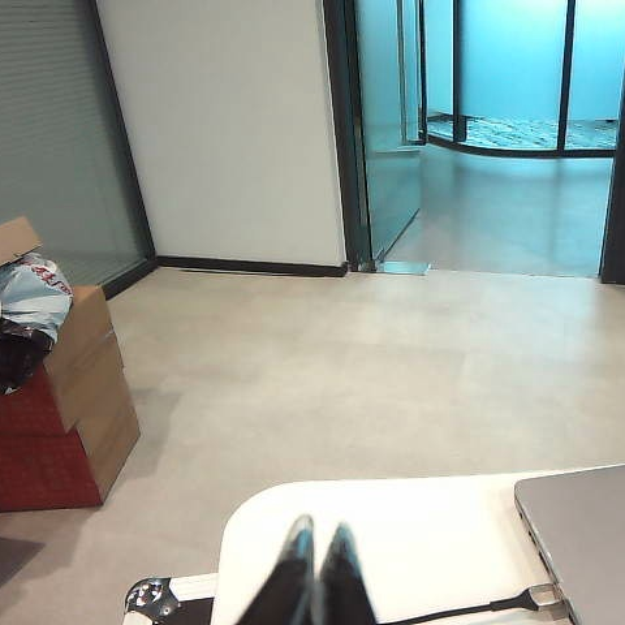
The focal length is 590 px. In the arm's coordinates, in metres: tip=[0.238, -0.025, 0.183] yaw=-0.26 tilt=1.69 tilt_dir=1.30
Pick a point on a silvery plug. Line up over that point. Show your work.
Silvery plug: pixel (546, 598)
Going straight down, the gripper lands: below the picture
Offset right in the picture ≈ 0.088 m
Offset up in the picture ≈ 0.183 m
Picture right, in the arm's axes = (cos(yaw), sin(yaw)) = (cos(-0.26), sin(-0.26)) = (0.966, -0.257)
Picture up, in the arm's axes = (-sin(yaw), cos(yaw)) = (0.257, 0.966)
Move = offset right · picture right + offset up · picture up = 0.088 · (0.966, -0.257) + 0.183 · (0.257, 0.966) = (0.132, 0.154) m
Target = tip + move = (0.238, -0.025) + (0.132, 0.154) = (0.370, 0.129) m
Distance to move = √(0.132² + 0.154²) = 0.203 m
Lined up already (within 0.02 m)? 0.203 ≥ 0.02, so no
